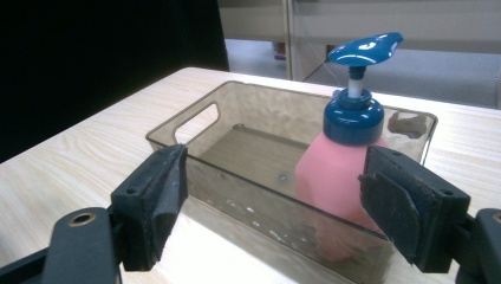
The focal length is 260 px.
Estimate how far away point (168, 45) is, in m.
1.367
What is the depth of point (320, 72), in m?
2.003
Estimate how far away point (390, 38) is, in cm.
14.1
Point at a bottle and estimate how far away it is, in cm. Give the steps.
Position in the image: (329, 168)
Endpoints: (336, 214), (356, 40)
Apparent span = √((356 - 336)² + (214 - 40)²) = 175 px
Actual span ≈ 11.1 cm
Distance = focal length × actual span / apparent span = 260 × 11.1 / 175 = 16.5 cm
